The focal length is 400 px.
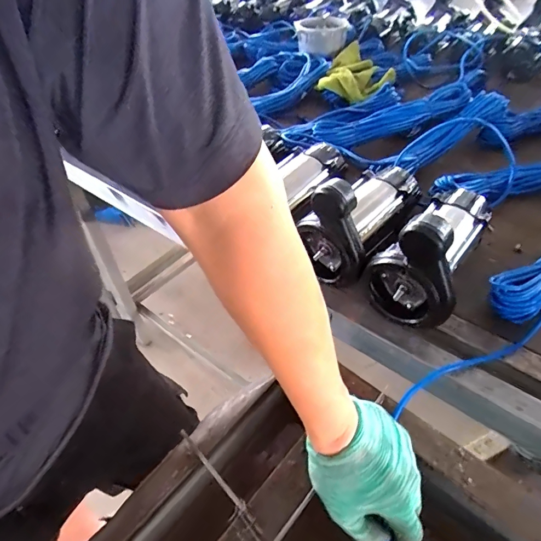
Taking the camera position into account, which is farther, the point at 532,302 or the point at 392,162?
the point at 392,162

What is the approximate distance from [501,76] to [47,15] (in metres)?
1.449

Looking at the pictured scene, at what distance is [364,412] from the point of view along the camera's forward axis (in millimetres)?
409

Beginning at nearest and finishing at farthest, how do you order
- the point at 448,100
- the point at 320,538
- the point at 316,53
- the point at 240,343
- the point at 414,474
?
the point at 414,474
the point at 320,538
the point at 448,100
the point at 316,53
the point at 240,343

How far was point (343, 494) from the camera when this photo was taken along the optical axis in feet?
1.197

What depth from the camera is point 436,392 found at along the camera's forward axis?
1.798 feet

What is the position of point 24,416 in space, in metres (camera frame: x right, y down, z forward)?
(-0.209, 0.125, 0.340)

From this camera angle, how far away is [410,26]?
129.1 centimetres

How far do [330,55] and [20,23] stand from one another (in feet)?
3.788

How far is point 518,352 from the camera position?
1.732 feet

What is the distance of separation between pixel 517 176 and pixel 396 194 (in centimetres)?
29.8

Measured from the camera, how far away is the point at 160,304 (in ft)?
5.603

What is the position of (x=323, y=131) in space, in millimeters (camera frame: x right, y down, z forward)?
(117, -307, 882)

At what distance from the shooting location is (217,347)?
5.464ft

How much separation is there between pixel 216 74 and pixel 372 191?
0.490 meters

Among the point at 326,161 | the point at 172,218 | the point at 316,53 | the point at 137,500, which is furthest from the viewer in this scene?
the point at 316,53

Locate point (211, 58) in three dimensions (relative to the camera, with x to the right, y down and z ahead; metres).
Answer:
(-0.032, -0.117, 0.220)

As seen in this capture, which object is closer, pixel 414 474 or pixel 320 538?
pixel 414 474

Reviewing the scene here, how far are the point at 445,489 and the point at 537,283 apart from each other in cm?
30.8

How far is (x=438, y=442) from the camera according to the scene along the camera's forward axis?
0.454 m

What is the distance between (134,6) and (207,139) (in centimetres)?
7.1

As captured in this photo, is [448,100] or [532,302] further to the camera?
[448,100]

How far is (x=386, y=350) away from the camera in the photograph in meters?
0.568
